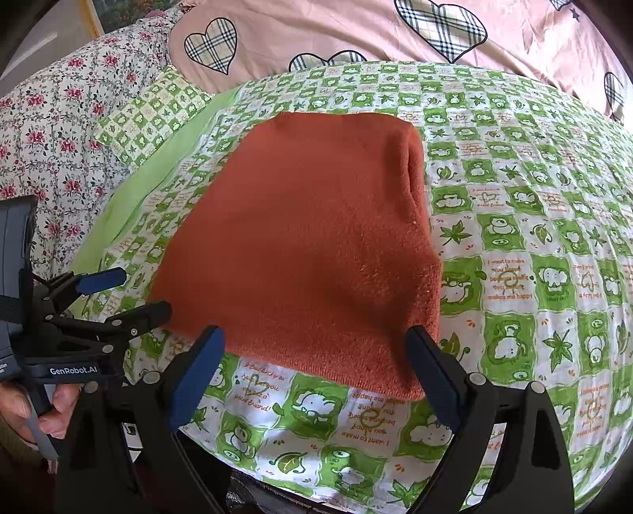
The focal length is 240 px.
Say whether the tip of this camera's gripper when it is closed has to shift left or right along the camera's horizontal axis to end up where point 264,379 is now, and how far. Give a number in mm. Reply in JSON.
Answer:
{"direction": "left", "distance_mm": 35}

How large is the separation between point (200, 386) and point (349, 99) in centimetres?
44.1

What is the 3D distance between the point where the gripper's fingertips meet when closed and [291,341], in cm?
2.0

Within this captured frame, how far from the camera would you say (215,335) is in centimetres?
10.6

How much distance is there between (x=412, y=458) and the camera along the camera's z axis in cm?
9.5

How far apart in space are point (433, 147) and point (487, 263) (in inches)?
7.43

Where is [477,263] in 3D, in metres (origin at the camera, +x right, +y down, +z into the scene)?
(0.121, 0.002, 0.150)

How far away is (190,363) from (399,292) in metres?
0.112

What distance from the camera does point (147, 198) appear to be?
364 millimetres

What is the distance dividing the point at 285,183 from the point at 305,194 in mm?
30

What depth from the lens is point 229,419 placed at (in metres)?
0.142

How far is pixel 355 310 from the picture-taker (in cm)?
13.8

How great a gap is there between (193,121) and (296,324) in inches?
27.27

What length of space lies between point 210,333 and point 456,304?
151 millimetres

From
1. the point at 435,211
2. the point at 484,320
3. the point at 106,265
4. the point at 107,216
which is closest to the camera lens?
the point at 484,320

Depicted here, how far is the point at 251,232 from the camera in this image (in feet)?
0.622

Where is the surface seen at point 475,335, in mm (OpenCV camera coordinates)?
(101, 47, 123)

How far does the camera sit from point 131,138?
1.553 ft

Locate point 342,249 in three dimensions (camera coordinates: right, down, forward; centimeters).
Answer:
(1.9, -0.8, 16.0)

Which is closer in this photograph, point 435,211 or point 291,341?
point 291,341

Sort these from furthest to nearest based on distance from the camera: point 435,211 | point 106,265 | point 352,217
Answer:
1. point 106,265
2. point 435,211
3. point 352,217

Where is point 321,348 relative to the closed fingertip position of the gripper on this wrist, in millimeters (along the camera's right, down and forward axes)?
(3, 13, 2)

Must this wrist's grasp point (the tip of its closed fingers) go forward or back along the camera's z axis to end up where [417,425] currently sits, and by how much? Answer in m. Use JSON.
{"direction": "back", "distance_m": 0.019}

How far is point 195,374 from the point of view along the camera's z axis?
8.1 cm

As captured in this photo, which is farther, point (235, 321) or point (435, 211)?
point (435, 211)

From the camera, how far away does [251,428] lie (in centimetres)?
13.3

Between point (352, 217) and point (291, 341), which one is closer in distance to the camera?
point (291, 341)
